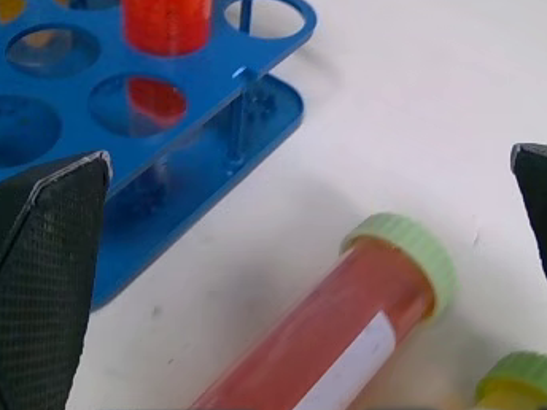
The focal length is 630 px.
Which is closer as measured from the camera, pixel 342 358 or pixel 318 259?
pixel 342 358

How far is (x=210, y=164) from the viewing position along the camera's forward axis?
8.47 inches

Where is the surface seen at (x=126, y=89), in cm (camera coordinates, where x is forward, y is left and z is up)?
(18.7, 4.4, 3.5)

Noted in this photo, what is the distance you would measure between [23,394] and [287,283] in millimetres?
133

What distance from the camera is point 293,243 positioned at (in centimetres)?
20.8

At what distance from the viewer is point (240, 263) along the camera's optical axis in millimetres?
201

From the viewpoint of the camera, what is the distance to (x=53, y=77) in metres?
0.191

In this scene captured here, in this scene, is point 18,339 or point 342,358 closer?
point 18,339

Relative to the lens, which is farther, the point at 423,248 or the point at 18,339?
the point at 423,248

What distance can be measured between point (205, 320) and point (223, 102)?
0.210ft

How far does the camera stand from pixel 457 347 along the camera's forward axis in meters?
0.192

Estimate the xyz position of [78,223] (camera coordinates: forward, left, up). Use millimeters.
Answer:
(89, 27, -3)

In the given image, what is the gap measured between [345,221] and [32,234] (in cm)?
15.3

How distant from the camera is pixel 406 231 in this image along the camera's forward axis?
174 mm

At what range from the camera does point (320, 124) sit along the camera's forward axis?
0.245 meters

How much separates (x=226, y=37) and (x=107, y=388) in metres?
0.110

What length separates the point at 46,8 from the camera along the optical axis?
7.82 inches
